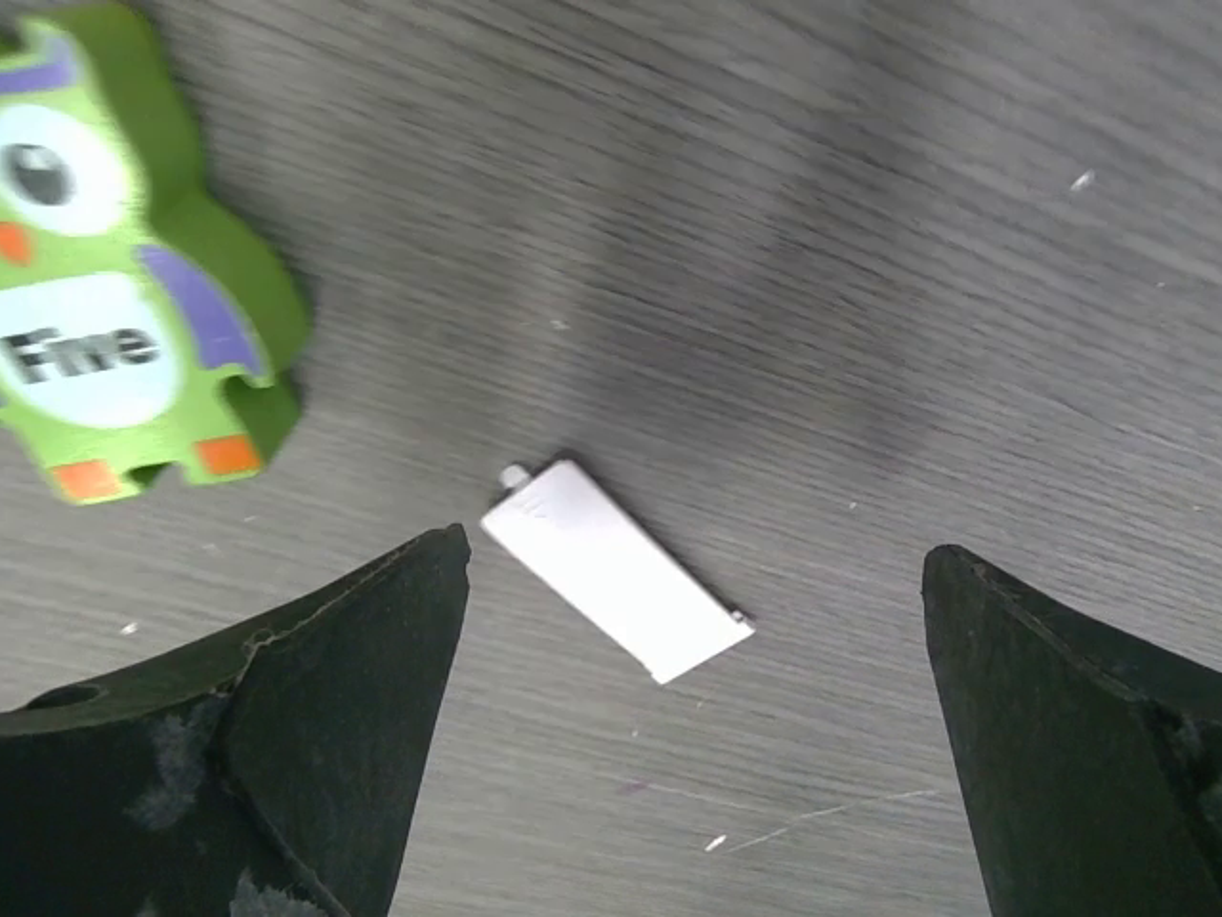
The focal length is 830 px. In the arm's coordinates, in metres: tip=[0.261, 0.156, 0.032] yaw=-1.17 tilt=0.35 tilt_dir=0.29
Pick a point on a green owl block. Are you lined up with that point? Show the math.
Green owl block: pixel (104, 316)
Spot straight below the gripper: (688, 491)
Gap right in the picture ≈ -0.086 m
Gap up in the picture ≈ 0.047 m
Picture right, in the arm's axes = (cos(yaw), sin(yaw)) = (cos(-1.17), sin(-1.17)) = (0.390, -0.921)
Picture up, in the arm's axes = (-sin(yaw), cos(yaw)) = (0.921, 0.390)
Move = gap right × picture right + gap up × picture up = -0.086 × (0.390, -0.921) + 0.047 × (0.921, 0.390) = (0.010, 0.098) m
New position = tip + move = (0.261, 0.156) + (0.010, 0.098) = (0.271, 0.254) m
Distance to move = √(0.010² + 0.098²) = 0.099 m
Lined up (within 0.02 m)? 0.099 ≥ 0.02, so no
